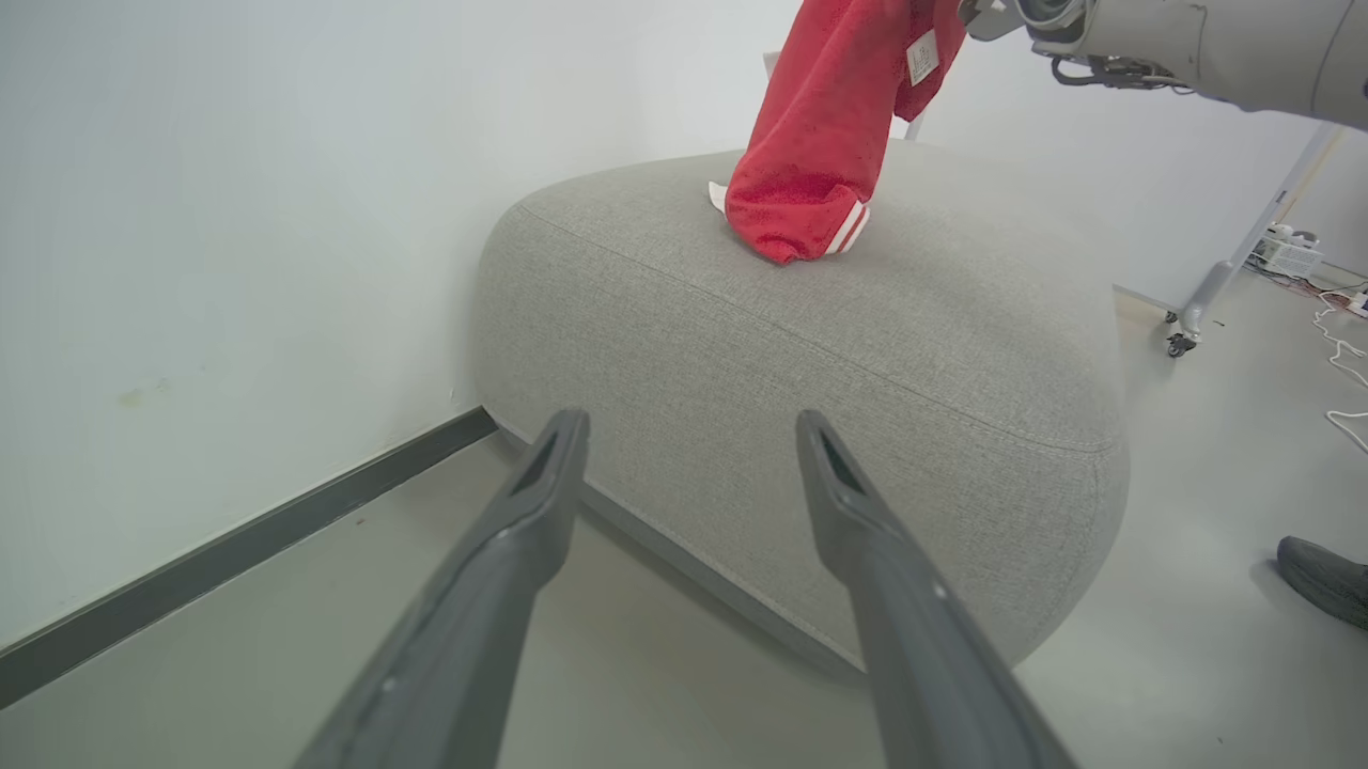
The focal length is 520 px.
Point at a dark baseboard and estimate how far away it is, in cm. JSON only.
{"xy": [247, 545], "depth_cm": 47.8}
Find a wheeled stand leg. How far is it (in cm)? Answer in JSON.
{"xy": [1185, 335], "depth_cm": 133.3}
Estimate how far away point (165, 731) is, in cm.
37.5
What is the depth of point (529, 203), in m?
0.468
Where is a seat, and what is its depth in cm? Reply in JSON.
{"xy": [856, 351], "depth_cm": 34.6}
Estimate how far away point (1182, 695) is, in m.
0.549
